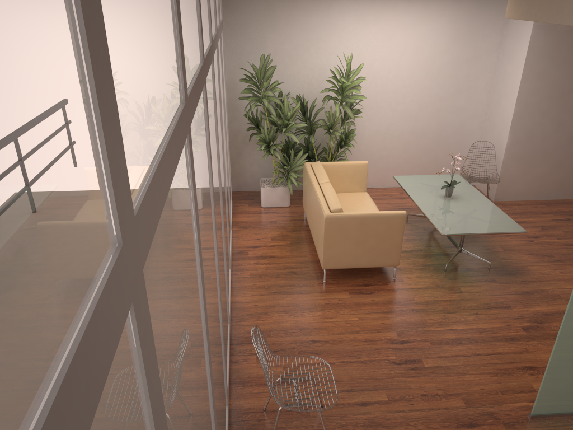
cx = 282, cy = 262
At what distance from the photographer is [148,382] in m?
0.86

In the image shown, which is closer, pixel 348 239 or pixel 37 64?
pixel 37 64

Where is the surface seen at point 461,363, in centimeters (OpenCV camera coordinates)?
(154, 86, 426)

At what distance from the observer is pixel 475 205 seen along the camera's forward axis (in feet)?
19.3

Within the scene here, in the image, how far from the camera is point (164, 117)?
1198 millimetres

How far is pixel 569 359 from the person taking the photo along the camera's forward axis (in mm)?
3459

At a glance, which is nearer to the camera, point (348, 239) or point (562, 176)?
point (348, 239)

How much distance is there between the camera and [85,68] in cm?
60

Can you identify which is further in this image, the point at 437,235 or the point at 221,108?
the point at 437,235

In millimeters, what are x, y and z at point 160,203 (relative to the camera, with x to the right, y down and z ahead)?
(-262, -128, 1062)

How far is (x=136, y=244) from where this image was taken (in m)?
0.81

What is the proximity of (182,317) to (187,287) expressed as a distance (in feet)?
0.57

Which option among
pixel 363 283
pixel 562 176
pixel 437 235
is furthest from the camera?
pixel 562 176

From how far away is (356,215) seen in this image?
5.07 m

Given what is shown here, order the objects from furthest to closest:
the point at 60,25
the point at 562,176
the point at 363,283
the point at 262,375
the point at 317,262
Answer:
1. the point at 562,176
2. the point at 317,262
3. the point at 363,283
4. the point at 262,375
5. the point at 60,25

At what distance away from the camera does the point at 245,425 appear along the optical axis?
365 cm

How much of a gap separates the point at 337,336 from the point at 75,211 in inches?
164

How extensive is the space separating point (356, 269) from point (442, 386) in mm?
1969

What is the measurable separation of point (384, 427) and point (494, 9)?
20.1 ft

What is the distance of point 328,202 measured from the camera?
527cm

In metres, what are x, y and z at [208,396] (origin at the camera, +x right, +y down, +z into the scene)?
(-0.32, 0.57, 2.12)

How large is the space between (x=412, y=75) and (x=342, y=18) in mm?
1319

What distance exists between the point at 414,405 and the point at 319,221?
2.29 metres
